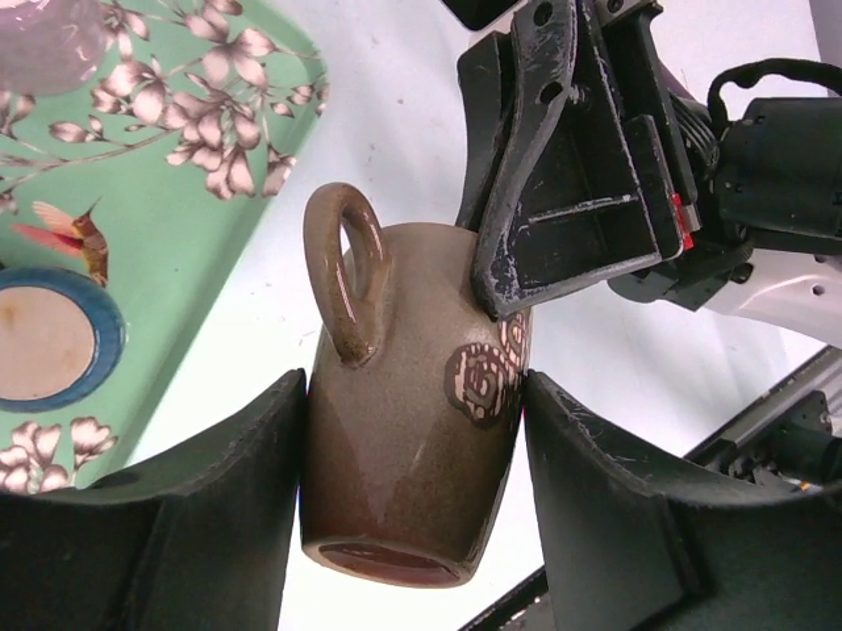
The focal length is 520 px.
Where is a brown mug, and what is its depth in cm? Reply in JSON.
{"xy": [416, 380], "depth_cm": 12.1}
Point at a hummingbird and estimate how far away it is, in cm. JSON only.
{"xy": [76, 237], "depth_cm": 33.3}
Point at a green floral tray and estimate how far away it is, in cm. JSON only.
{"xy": [179, 141], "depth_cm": 35.5}
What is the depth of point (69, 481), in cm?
33.9
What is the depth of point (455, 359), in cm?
12.5
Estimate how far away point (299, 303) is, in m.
0.397
